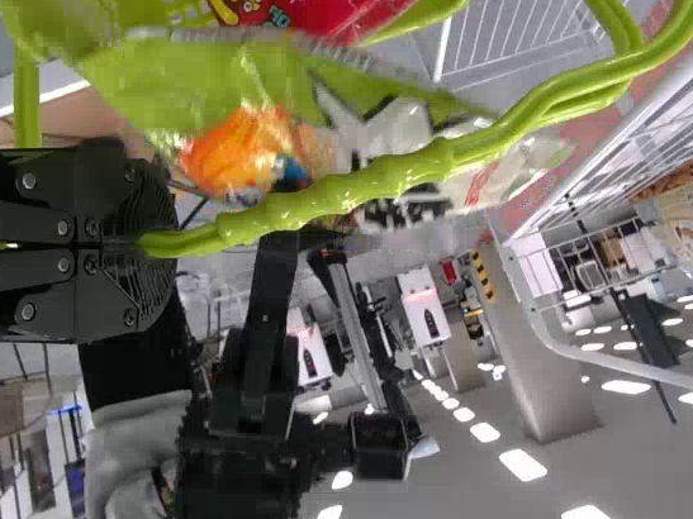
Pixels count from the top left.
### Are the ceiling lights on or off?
On

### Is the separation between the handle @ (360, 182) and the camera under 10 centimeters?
nope

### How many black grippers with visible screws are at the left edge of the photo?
There is one black gripper at the left edge.

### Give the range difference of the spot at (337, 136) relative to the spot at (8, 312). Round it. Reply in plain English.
4 centimeters, approximately.

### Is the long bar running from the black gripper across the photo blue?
No, the bar is bright green.

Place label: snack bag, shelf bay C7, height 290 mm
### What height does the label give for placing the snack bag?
290 mm

